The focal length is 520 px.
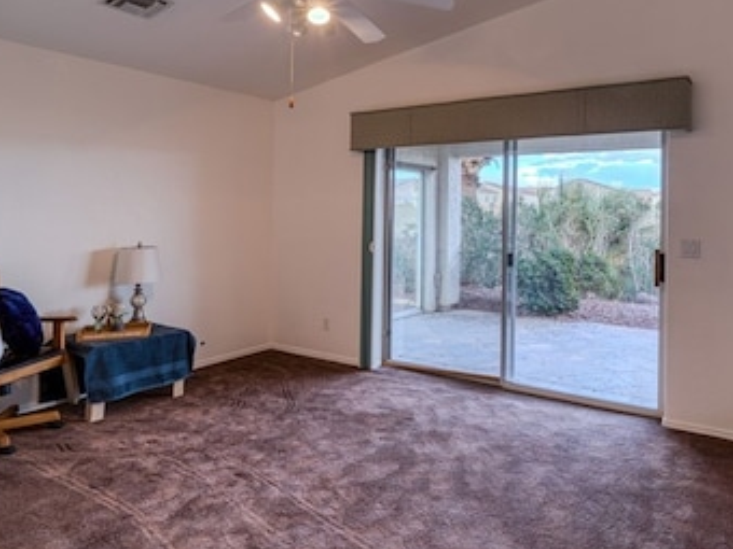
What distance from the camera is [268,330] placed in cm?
577

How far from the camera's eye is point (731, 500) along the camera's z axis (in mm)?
2389

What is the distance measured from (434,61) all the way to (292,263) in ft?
8.01

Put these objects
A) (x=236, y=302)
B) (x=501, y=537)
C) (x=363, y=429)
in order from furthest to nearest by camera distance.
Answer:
1. (x=236, y=302)
2. (x=363, y=429)
3. (x=501, y=537)

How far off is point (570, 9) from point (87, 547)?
13.2ft

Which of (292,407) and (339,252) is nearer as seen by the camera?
(292,407)

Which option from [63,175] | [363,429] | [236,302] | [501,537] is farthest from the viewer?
[236,302]

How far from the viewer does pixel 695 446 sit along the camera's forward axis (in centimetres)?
296

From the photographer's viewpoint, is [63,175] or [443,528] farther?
[63,175]

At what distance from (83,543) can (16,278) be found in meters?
2.25

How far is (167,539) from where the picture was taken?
2664 millimetres

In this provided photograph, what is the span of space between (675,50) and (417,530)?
3153 millimetres

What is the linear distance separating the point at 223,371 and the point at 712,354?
3.94m

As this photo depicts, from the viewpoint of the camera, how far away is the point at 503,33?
373 cm

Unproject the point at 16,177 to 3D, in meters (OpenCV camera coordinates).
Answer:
(-2.28, -0.71, 4.16)

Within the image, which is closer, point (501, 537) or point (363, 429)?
point (501, 537)

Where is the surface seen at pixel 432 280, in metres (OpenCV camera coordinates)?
(0.68, 0.04, 5.01)

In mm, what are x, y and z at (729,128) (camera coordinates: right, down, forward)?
(2263, -906, 2779)

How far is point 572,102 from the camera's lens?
335 cm

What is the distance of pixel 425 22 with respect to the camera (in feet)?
12.4

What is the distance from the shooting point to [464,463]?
305 cm

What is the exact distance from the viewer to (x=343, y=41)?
13.5ft

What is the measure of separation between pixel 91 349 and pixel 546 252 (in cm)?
322
